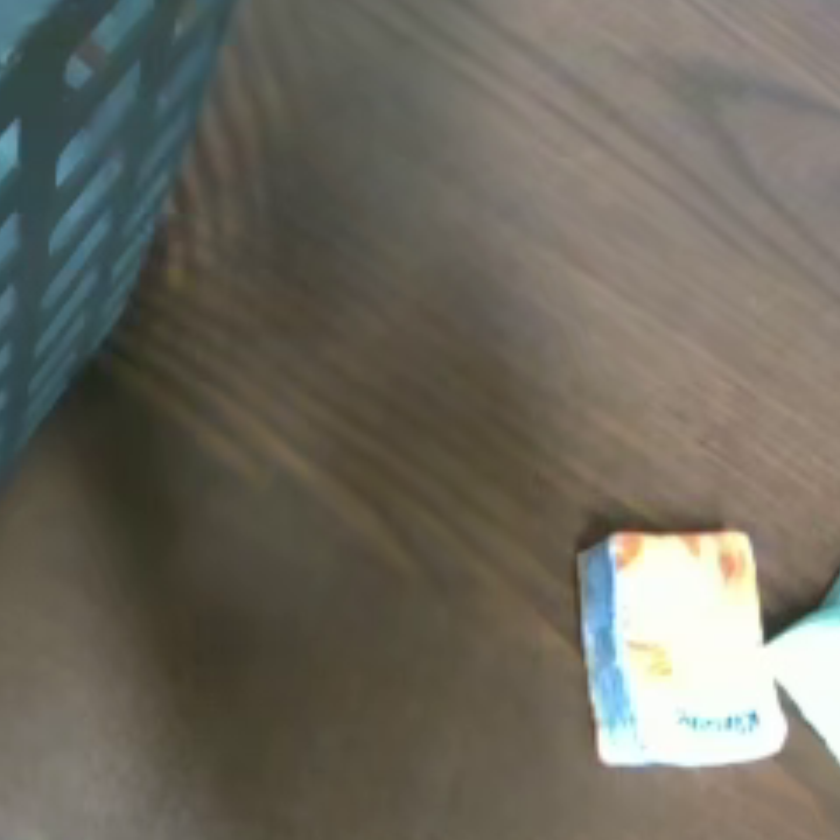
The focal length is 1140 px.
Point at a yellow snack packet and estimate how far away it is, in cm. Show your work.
Position in the image: (670, 582)
Edge pixels: (664, 537), (696, 766)
Apparent size = √((696 - 664)² + (766 - 537)²) = 231 px
Physical size ≈ 7.4 cm
Distance from the camera = focal length · physical size / apparent size = 1140 · 7.4 / 231 = 36.5 cm
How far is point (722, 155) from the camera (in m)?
0.462
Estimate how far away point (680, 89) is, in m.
0.467
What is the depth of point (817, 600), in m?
0.413
